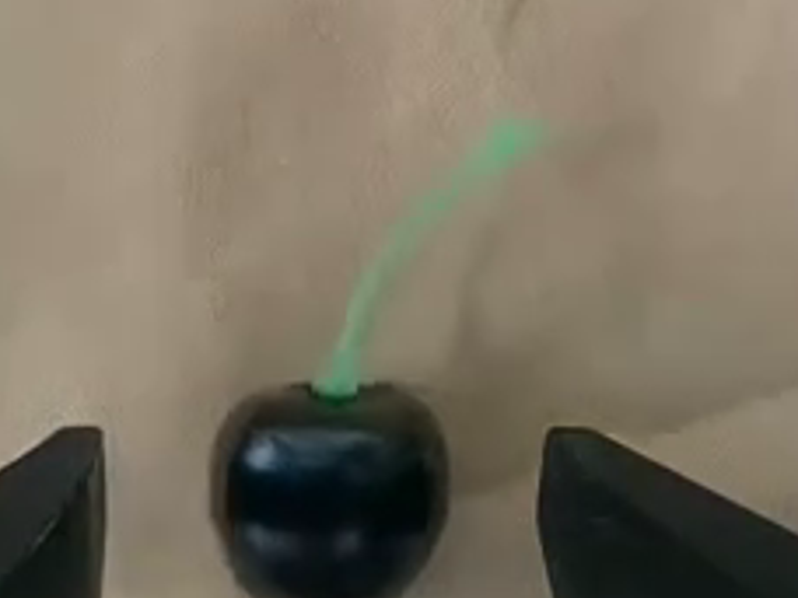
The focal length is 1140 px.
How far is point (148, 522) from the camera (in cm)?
12.2
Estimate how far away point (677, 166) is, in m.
0.122
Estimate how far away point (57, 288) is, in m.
0.122
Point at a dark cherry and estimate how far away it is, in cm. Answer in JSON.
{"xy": [323, 459], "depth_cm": 11.0}
